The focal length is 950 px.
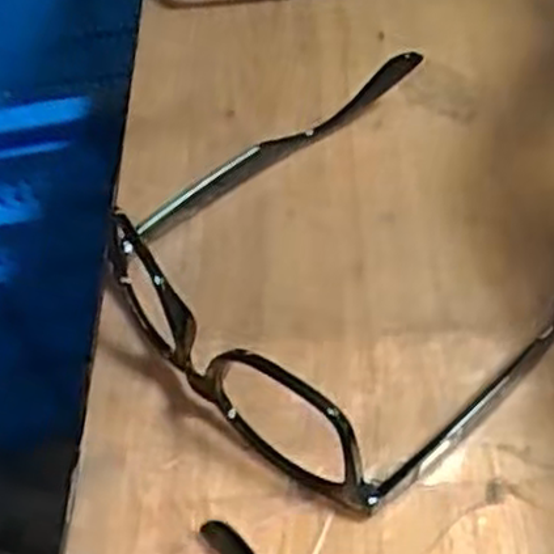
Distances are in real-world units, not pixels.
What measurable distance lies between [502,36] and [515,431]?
0.678ft

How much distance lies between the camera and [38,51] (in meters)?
0.96

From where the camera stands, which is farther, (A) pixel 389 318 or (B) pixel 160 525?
(A) pixel 389 318

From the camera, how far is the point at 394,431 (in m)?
0.32

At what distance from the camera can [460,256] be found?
14.30 inches

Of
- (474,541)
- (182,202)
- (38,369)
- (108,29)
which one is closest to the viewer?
(474,541)

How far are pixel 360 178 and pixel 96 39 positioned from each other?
2.124 ft

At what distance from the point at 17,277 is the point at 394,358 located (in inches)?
16.35

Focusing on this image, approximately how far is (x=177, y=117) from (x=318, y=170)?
7.8cm

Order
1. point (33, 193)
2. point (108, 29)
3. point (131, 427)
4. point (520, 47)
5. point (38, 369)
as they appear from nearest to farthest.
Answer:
point (131, 427) < point (520, 47) < point (33, 193) < point (38, 369) < point (108, 29)

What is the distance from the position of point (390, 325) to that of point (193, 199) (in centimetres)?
9.9

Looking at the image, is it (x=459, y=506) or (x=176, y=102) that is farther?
(x=176, y=102)

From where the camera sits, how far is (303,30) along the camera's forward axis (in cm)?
45.0

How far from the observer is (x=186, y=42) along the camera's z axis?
0.45 meters

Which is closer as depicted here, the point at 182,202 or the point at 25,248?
the point at 182,202

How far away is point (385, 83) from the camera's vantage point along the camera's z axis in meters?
0.40

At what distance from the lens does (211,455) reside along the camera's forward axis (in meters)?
0.32

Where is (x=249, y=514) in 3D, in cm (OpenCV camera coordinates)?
(-0.8, 7.4, 30.6)

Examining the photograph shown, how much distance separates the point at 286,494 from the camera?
30.9 cm

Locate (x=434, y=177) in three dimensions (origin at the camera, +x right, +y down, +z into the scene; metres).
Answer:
(0.065, -0.041, 0.386)

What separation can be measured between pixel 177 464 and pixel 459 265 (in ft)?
0.42

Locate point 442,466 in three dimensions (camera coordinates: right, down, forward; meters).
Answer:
(0.053, 0.060, 0.308)

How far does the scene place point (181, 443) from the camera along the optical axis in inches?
12.87
